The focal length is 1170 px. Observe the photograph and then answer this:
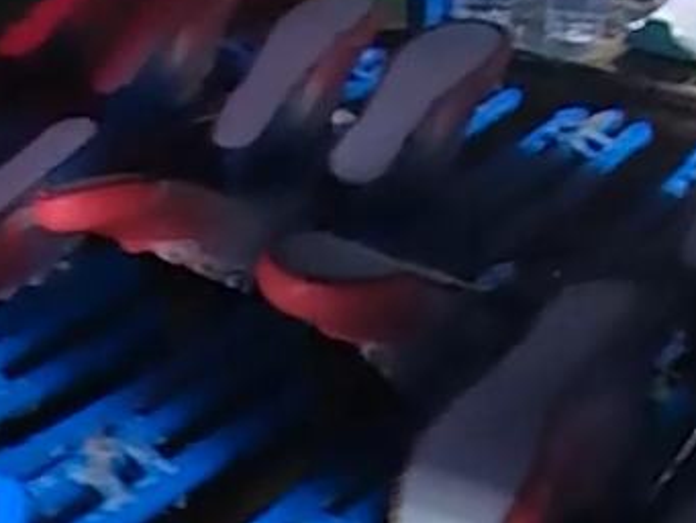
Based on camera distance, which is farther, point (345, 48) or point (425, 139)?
point (345, 48)

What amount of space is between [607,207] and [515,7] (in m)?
0.38

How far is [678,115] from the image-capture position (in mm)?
1102

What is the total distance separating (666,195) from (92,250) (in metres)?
0.48

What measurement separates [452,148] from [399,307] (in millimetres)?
349

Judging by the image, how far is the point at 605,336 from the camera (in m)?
0.64

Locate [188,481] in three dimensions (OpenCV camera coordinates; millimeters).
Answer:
(-88, 122, 649)

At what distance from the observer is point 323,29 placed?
102.6 centimetres

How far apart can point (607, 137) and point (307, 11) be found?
0.978 feet

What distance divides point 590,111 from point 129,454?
0.63 meters

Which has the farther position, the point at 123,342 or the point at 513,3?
the point at 513,3

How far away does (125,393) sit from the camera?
0.71 meters

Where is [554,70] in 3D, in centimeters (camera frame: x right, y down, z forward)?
(20.3, -18.8, 115.0)

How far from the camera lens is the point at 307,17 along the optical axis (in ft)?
3.37

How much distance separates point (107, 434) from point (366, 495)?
153 mm

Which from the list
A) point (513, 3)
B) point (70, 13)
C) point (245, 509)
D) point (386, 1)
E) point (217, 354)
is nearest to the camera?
point (245, 509)

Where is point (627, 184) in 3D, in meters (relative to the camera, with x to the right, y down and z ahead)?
(0.241, -0.066, 1.006)

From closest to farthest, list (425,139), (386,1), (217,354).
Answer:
(217,354) → (425,139) → (386,1)

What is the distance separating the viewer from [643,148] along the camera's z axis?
1.07 metres

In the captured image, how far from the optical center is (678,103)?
3.602ft

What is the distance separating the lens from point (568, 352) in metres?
0.63

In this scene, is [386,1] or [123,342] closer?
[123,342]

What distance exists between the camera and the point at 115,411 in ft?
2.27
